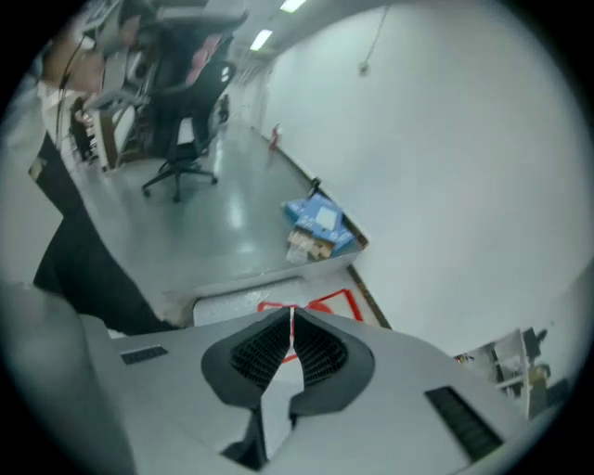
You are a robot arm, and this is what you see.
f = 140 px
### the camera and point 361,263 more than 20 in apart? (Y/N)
Y

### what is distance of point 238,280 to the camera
Somewhere near 638 mm.

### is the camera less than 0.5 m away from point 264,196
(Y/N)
N

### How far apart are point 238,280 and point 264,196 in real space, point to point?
790 mm or so.

